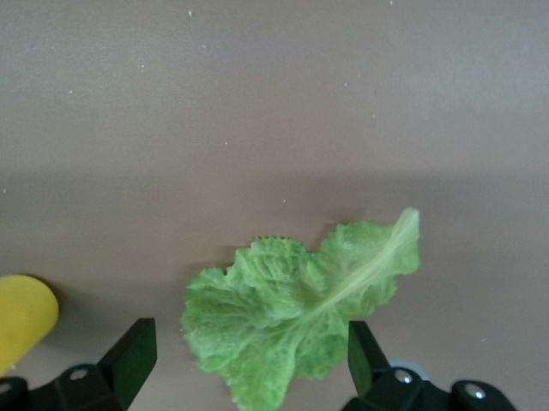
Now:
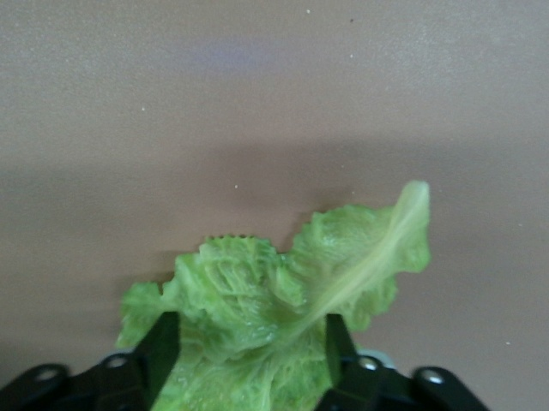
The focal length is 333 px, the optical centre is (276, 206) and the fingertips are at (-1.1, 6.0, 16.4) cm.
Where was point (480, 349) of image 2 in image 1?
[462, 342]
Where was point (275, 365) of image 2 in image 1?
[300, 334]
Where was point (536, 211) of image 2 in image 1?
[507, 236]
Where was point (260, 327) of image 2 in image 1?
[291, 305]
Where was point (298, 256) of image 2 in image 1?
[323, 255]
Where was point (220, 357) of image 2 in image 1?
[262, 324]
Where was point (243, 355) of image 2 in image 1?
[278, 324]
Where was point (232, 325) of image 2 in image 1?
[271, 301]
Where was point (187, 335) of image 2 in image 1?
[236, 309]
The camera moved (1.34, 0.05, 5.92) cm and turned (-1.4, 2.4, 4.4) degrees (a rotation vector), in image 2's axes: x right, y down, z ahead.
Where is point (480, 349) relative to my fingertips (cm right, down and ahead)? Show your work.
In image 1: (462, 342)
Lens distortion: small
Without the rotation = (462, 342) rotated by (1.4, -2.4, -4.4) degrees = (452, 316)
Shift in y = 316 − 349 = -33 px
Pixels from centre = 316 − 206 = 110 px
Depth = (focal length × move down − pixels from centre × move ahead) ÷ shift = (333 × 0.05 − 110 × 5.92) ÷ (-33) = (16.65 − 651.2) ÷ (-33) = -634.55 ÷ (-33) = 19.2 cm
Right of the camera ≈ 11.9 cm
Down from the camera ≈ 8.4 cm
From the fingertips = (right, down, depth) − fingertips = (11.9, 8.4, 19.2) − (-1.1, 6.0, 16.4) = (13.0, 2.4, 2.8) cm
Between the fingers? no
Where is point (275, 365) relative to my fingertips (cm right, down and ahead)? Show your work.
In image 1: (300, 334)
Lens distortion: small
Without the rotation = (300, 334) rotated by (1.4, -2.4, -4.4) degrees = (295, 323)
Shift in y = 323 − 365 = -42 px
Pixels from centre = 323 − 206 = 117 px
Depth = (focal length × move down − pixels from centre × move ahead) ÷ shift = (333 × 0.05 − 117 × 5.92) ÷ (-42) = (16.65 − 692.64) ÷ (-42) = -675.99 ÷ (-42) = 16.1 cm
Right of the camera = (x − centre x) × depth ÷ focal length = (275 − 276) × 16.1 ÷ 333 = 0.0 cm
Down from the camera = (y − centre y) × depth ÷ focal length = (365 − 206) × 16.1 ÷ 333 = 7.7 cm
From the fingertips = (right, down, depth) − fingertips = (0.0, 7.7, 16.1) − (-1.1, 6.0, 16.4) = (1.1, 1.7, -0.3) cm
Between the fingers? maybe
